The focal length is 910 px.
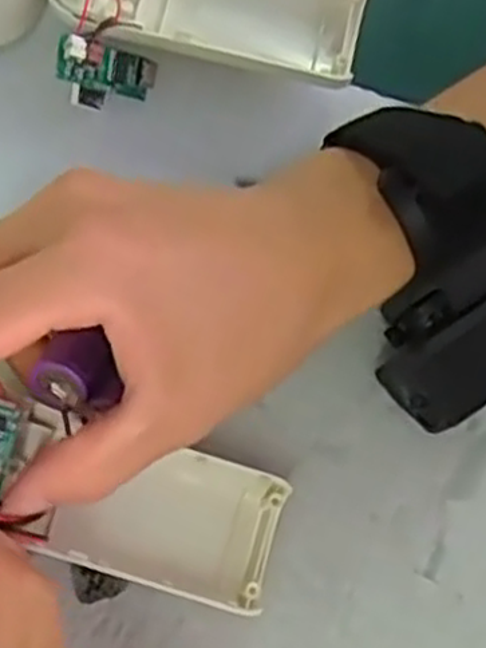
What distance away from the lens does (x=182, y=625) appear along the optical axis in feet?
0.910

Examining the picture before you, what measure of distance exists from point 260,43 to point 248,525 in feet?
0.561

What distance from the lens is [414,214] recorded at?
0.263 meters

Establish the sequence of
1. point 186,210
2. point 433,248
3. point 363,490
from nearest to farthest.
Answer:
1. point 186,210
2. point 433,248
3. point 363,490

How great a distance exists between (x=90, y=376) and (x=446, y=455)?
0.125m

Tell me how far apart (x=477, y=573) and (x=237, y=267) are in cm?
13.2

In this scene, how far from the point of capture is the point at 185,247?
0.758ft

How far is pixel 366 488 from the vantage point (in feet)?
0.980

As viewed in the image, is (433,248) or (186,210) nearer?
(186,210)

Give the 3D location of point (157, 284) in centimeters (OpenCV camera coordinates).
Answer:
(-2.1, -0.9, 22.5)

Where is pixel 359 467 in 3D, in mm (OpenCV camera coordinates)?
(38, 47, 301)

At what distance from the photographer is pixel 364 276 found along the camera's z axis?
0.260 metres

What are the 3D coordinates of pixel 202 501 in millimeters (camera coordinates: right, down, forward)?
(-13, 56, 282)

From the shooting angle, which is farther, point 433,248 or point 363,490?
point 363,490

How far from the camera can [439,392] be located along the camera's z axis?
0.931 ft

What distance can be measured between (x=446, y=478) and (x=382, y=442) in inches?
0.91

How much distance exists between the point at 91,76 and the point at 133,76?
1.7 centimetres

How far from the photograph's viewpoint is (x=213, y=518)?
283 mm

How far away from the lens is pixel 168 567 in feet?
0.901

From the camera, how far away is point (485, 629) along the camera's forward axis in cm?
28.8

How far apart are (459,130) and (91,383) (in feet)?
0.407

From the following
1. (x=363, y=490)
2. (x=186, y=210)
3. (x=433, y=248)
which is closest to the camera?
(x=186, y=210)

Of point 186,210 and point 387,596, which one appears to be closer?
point 186,210
